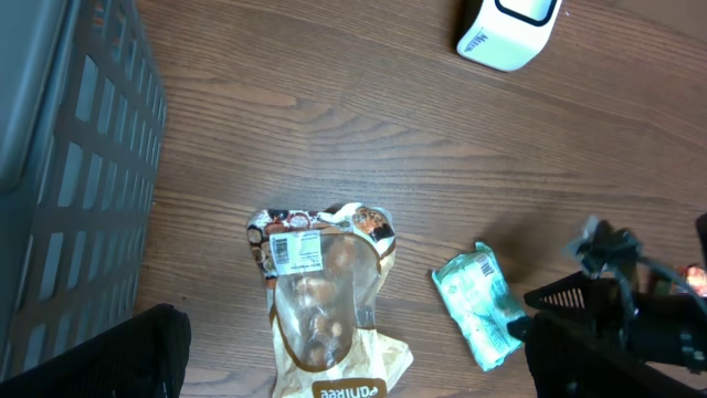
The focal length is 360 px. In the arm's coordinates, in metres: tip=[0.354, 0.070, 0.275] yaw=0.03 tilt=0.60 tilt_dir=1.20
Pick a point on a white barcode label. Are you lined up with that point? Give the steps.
White barcode label: at (295, 247)
Spot straight below the gripper: (284, 259)
Error right in the image ≈ 0.009 m
Error up in the image ≈ 0.012 m
Image right, in the arm's axes = (cos(yaw), sin(yaw)) = (cos(0.03), sin(0.03)) = (1.000, 0.030)
Image up, in the arm's axes = (-sin(yaw), cos(yaw)) = (-0.030, 1.000)
Move = error right × image right + error up × image up = 0.009 × (1.000, 0.030) + 0.012 × (-0.030, 1.000) = (0.009, 0.012) m
New position = tip + move = (0.354, 0.070) + (0.009, 0.012) = (0.363, 0.082) m
Length of the move = √(0.009² + 0.012²) = 0.015 m
Lined up (within 0.02 m)? 0.015 < 0.02, so yes
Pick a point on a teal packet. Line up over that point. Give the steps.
Teal packet: at (482, 304)
Spot straight below the gripper: (284, 259)
Error right in the image ≈ 0.213 m
Error up in the image ≈ -0.050 m
Image right, in the arm's axes = (cos(yaw), sin(yaw)) = (cos(0.03), sin(0.03)) = (1.000, 0.030)
Image up, in the arm's axes = (-sin(yaw), cos(yaw)) = (-0.030, 1.000)
Move = error right × image right + error up × image up = 0.213 × (1.000, 0.030) + (-0.050) × (-0.030, 1.000) = (0.214, -0.044) m
New position = tip + move = (0.354, 0.070) + (0.214, -0.044) = (0.568, 0.026) m
Length of the move = √(0.214² + (-0.044)²) = 0.218 m
Lined up to begin with (within 0.02 m)? 0.218 ≥ 0.02, so no
